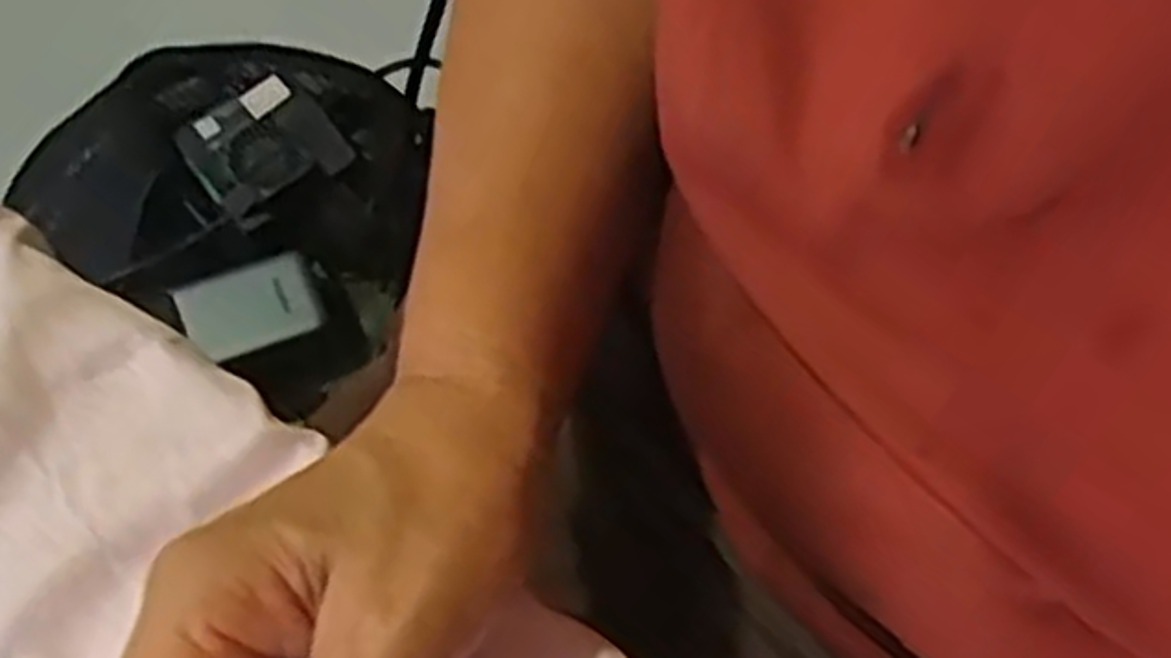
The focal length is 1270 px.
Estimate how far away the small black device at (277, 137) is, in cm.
71.0
